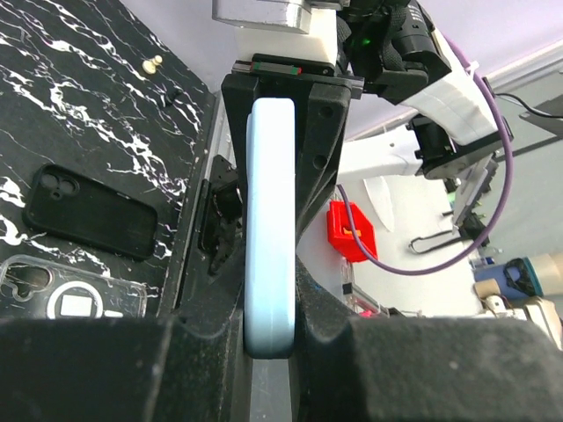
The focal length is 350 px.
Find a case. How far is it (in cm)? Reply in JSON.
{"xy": [38, 287], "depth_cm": 32.8}
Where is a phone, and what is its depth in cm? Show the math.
Position in the image: (73, 207)
Endpoints: (30, 193), (155, 229)
Apparent span = √((155 - 30)² + (229 - 193)²) = 130 px
Physical span ≈ 15.0 cm
Distance from the camera = focal length × physical span / apparent span = 350 × 15.0 / 130 = 40.4 cm
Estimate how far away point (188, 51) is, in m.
0.646
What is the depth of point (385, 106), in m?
0.771
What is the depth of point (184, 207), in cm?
52.7
